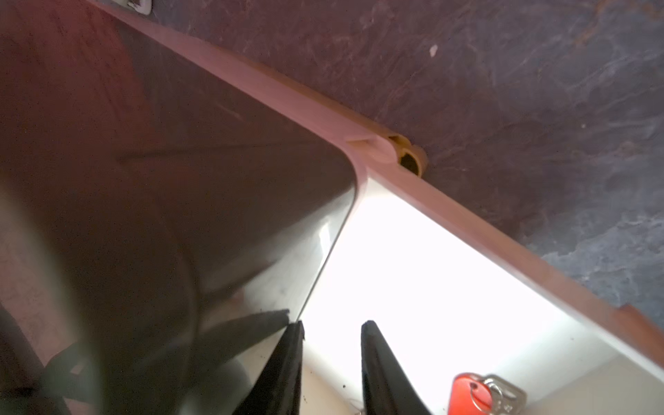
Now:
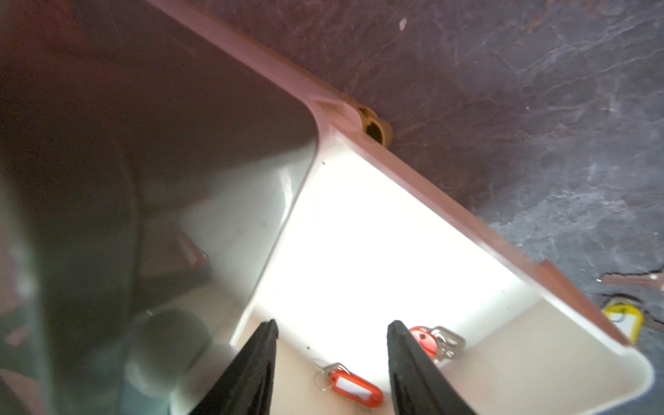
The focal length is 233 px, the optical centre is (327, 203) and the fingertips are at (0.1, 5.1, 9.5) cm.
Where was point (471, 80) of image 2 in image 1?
[513, 100]
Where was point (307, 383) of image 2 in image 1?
out of view
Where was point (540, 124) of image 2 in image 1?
[601, 143]
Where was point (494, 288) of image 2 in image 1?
[559, 334]
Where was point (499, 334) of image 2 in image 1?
[571, 390]
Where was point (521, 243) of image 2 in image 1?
[587, 276]
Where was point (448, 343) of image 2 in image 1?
[505, 395]
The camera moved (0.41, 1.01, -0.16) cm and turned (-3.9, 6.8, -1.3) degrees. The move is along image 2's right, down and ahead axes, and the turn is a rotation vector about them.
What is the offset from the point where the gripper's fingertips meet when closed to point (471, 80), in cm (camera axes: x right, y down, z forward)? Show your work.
Same point in image 1: (513, 100)
Lens distortion: small, but non-square pixels can throw off triangulation
Depth by eye ≈ 18.0 cm
Right of the camera ≈ 11.1 cm
Down from the camera ≈ -8.8 cm
From the fingertips = (right, down, depth) - fingertips = (11.1, -8.8, 18.0) - (0.1, 5.1, 9.5) = (11.0, -13.9, 8.5) cm
If I closed now, would that point be between the fingertips? no
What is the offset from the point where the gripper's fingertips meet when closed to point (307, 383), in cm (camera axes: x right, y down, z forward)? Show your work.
Same point in image 1: out of view, so can't triangulate
Depth by eye ≈ 20.9 cm
Right of the camera ≈ -1.8 cm
Down from the camera ≈ 15.1 cm
From the fingertips = (right, down, depth) - fingertips = (-1.8, 15.1, 20.9) - (0.1, 5.1, 9.5) = (-1.9, 10.0, 11.4) cm
If I closed now, would that point be between the fingertips? no
